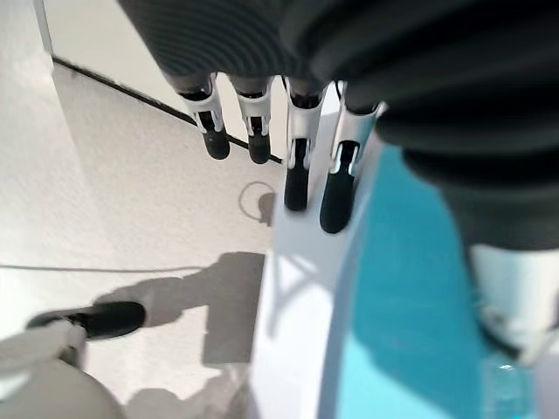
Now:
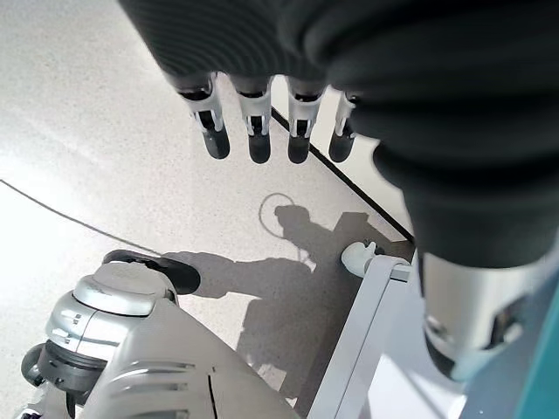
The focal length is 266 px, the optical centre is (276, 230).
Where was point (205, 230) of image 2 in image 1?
[135, 258]
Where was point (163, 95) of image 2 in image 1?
[30, 127]
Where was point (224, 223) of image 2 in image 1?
[154, 242]
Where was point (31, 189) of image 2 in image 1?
out of view
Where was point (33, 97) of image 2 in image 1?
out of view
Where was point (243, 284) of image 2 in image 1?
[196, 297]
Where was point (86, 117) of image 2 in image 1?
out of view
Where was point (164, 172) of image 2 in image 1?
[61, 211]
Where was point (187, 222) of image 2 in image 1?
[109, 256]
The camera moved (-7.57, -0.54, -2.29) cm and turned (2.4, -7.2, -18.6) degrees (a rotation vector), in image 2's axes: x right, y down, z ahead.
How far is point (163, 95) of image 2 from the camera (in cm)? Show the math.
In image 1: (30, 127)
Lens distortion: small
Corrected for the turn = (30, 127) rotated by (-2.4, 7.2, 18.6) degrees = (127, 88)
Parallax in x = 127 - 163 = -36 px
Pixels from centre = 127 - 276 = -149 px
Depth = (focal length * move right - pixels from centre * move ahead) / parallax = (266 * (-7.57) - (-149) * (-2.29)) / (-36) = (-2013.62 - 341.21) / (-36) = -2354.83 / (-36) = 65.4 cm
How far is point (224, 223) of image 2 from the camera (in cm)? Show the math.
In image 1: (154, 242)
Lens distortion: small
Corrected for the turn = (154, 242) rotated by (-2.4, 7.2, 18.6) degrees = (193, 220)
Parallax in x = 193 - 224 = -31 px
Pixels from centre = 193 - 276 = -83 px
Depth = (focal length * move right - pixels from centre * move ahead) / parallax = (266 * (-7.57) - (-83) * (-2.29)) / (-31) = (-2013.62 - 190.07) / (-31) = -2203.69 / (-31) = 71.1 cm
